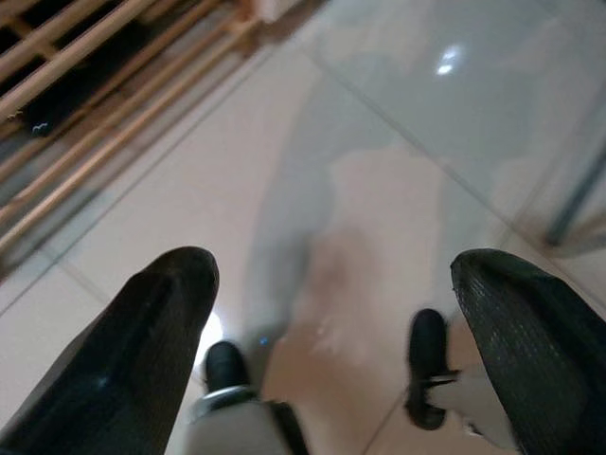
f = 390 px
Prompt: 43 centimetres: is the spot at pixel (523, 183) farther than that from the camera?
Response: yep

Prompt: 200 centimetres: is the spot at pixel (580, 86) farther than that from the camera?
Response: nope

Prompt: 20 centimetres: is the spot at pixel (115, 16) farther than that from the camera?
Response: yep

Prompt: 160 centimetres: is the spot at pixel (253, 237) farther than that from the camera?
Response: nope

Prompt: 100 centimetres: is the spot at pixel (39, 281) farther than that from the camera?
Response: nope

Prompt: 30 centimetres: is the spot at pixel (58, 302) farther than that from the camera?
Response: yep

